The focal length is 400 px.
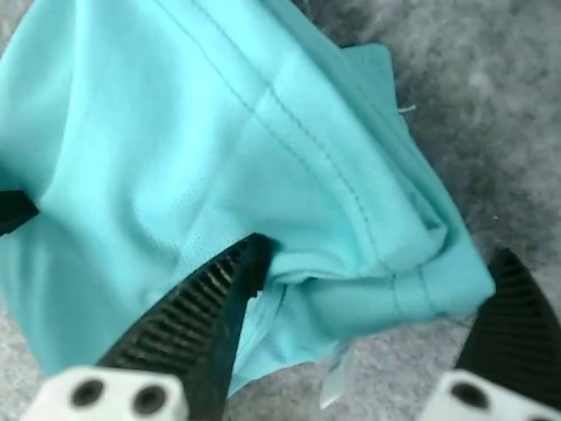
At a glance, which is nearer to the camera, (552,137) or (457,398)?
(457,398)

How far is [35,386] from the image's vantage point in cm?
20.5

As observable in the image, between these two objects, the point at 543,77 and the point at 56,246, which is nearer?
the point at 543,77

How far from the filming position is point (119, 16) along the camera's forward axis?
0.118m

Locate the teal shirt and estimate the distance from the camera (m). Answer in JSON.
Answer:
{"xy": [219, 159], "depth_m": 0.122}

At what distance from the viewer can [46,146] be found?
142 mm

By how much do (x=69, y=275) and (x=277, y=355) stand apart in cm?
8.8

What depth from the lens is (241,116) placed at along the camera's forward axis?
115mm

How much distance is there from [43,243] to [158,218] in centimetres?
5.5

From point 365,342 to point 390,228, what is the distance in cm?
4.9

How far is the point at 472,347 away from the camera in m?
0.086

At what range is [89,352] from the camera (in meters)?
0.162

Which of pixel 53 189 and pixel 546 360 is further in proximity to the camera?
pixel 53 189

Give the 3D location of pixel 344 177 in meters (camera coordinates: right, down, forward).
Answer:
(0.019, -0.007, 0.108)

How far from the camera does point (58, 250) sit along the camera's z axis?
156 millimetres

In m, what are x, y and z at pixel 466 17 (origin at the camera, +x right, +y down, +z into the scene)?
(0.047, -0.046, 0.099)

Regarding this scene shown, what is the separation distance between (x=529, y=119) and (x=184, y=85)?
0.094 m

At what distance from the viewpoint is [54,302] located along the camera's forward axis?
0.160m
